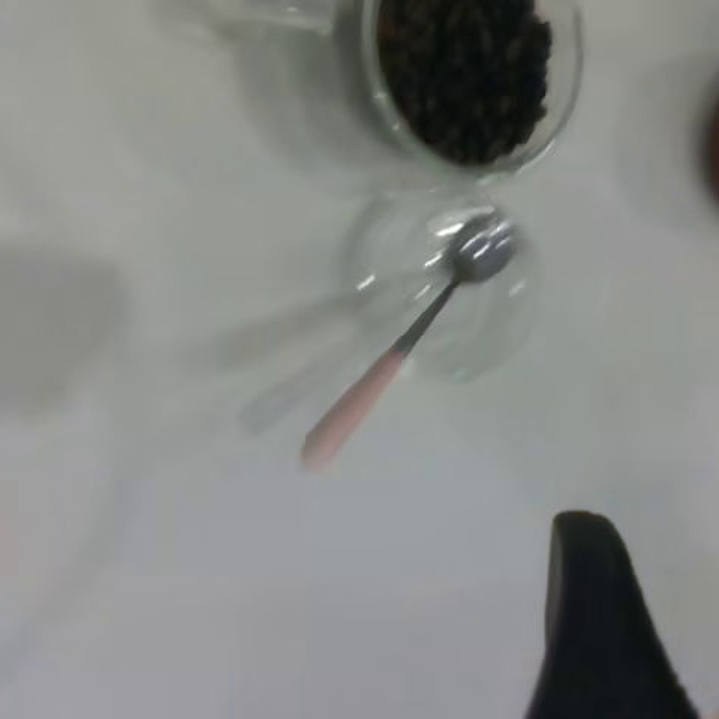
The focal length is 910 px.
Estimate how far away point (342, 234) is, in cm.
37.2
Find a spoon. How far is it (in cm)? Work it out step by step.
Pixel: (480, 250)
Opposite edges: (303, 448), (507, 219)
Span in the image = √((507 − 303)² + (448 − 219)²) = 307 px
True span ≈ 13.8 cm
Depth = focal length × true span / span in the image = 910 × 13.8 / 307 = 40.9 cm
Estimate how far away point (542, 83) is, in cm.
32.1
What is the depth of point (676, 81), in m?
0.451
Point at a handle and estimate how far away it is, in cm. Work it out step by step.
Pixel: (322, 442)
Opposite edges: (306, 464), (394, 351)
Span in the image = √((394 − 306)² + (464 − 351)²) = 143 px
True span ≈ 6.1 cm
Depth = focal length × true span / span in the image = 910 × 6.1 / 143 = 38.8 cm
